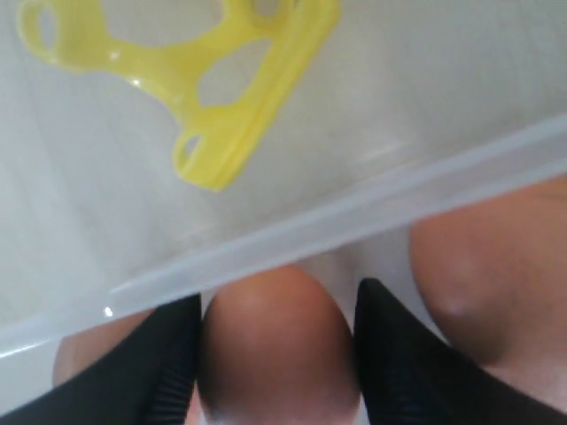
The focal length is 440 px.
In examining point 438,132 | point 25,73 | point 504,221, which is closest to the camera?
point 504,221

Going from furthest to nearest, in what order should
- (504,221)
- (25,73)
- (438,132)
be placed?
(25,73) > (438,132) > (504,221)

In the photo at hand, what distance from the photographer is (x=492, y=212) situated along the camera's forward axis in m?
0.08

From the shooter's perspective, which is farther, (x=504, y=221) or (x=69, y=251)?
(x=69, y=251)

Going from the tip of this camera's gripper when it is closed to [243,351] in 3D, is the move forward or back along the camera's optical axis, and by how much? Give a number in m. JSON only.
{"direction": "back", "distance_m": 0.026}

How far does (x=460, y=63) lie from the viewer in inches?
4.04

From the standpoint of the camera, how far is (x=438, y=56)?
10.4 cm

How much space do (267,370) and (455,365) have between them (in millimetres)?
37

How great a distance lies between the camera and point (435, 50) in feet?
0.34

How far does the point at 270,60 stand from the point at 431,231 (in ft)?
0.20

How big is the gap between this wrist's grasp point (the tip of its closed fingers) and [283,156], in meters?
0.04

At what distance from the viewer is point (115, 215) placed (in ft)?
0.51

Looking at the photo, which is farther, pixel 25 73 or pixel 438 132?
pixel 25 73

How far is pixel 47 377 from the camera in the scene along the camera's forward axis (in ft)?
0.65

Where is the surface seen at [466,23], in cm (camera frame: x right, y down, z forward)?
(4.2, -3.9, 10.0)

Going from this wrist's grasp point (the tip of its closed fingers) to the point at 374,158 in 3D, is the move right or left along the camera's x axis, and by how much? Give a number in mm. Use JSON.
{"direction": "right", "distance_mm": 25}

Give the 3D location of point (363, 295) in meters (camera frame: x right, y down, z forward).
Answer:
(0.021, 0.026, 0.111)

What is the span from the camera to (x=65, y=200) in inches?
6.47

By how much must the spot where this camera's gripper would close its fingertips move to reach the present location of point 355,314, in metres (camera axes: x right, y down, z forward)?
(0.021, 0.002, 0.001)

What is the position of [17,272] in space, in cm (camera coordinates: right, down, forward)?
(-11.1, 3.3, 18.6)

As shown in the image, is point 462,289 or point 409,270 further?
point 409,270

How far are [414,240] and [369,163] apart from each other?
0.03 meters

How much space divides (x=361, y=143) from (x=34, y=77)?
118 mm

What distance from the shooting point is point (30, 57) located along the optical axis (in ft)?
0.50

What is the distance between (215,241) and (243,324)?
5.0 centimetres

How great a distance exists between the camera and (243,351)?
0.10m

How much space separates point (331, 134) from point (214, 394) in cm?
7.0
